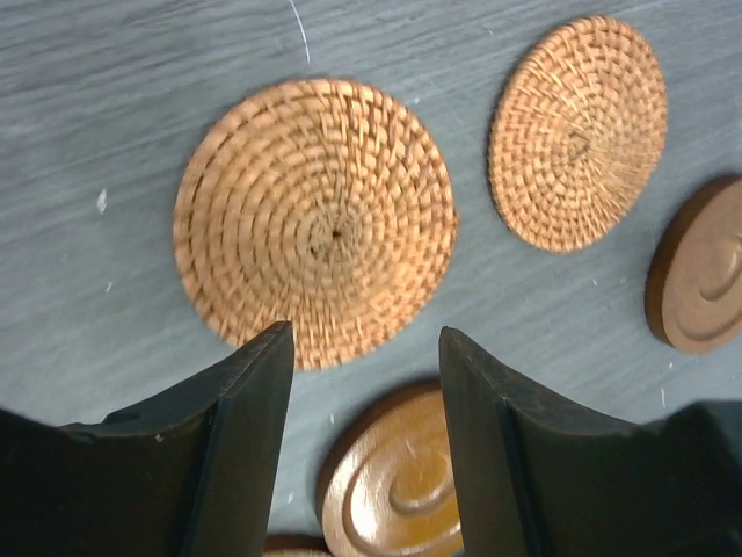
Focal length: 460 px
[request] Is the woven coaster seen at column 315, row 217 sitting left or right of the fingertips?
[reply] Left.
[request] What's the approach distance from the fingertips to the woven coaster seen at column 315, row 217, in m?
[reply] 0.038 meters.
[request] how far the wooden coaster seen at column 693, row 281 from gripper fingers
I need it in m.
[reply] 0.218 meters.
